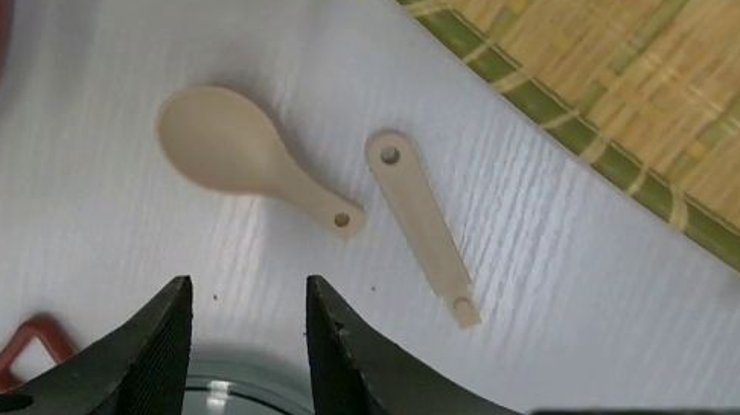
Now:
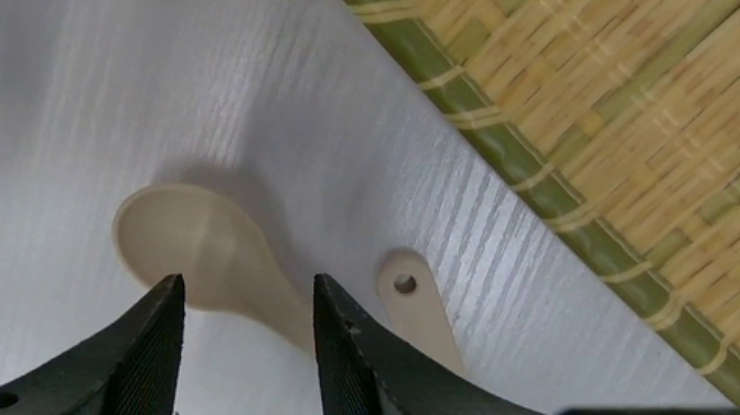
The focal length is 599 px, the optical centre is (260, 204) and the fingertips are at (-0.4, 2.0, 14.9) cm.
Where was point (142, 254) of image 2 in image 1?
[179, 149]
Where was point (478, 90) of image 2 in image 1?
out of view
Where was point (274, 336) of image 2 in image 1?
[292, 211]
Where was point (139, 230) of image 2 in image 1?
[176, 127]
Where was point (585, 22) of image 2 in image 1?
out of view
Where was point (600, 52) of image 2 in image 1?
out of view
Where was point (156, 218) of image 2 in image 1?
[189, 116]
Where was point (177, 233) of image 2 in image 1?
[206, 128]
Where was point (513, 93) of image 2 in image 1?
out of view
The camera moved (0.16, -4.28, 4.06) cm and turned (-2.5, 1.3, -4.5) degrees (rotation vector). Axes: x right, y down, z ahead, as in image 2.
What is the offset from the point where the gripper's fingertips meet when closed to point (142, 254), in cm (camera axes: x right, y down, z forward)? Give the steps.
Same point in image 1: (179, 149)
Lens distortion: small
Corrected for the turn = (179, 149) rotated by (2.5, -1.3, 4.5) degrees = (170, 116)
Shift in y = 116 - 254 = -138 px
Pixels from centre = 116 - 204 = -88 px
Depth = (focal length * move down - pixels from centre * move ahead) / shift = (599 * (-4.28) - (-88) * 4.06) / (-138) = (-2563.72 - (-357.28)) / (-138) = -2206.44 / (-138) = 16.0 cm
Right of the camera = (x - centre x) * depth / focal length = (142 - 260) * 16.0 / 599 = -3.2 cm
Down from the camera = (y - centre y) * depth / focal length = (254 - 204) * 16.0 / 599 = 1.3 cm
From the fingertips = (right, down, depth) - fingertips = (-3.2, 1.3, 16.0) - (-0.4, 2.0, 14.9) = (-2.8, -0.7, 1.1) cm
Between the fingers? maybe
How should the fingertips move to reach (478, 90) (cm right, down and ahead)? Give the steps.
Same point in image 1: out of view, so can't triangulate
Depth: about 13.3 cm
Right of the camera = (x - centre x) * depth / focal length = (478 - 260) * 13.3 / 599 = 4.8 cm
Down from the camera = (y - centre y) * depth / focal length = (90 - 204) * 13.3 / 599 = -2.5 cm
From the fingertips = (right, down, depth) - fingertips = (4.8, -2.5, 13.3) - (-0.4, 2.0, 14.9) = (5.2, -4.5, -1.6) cm
Between the fingers? no
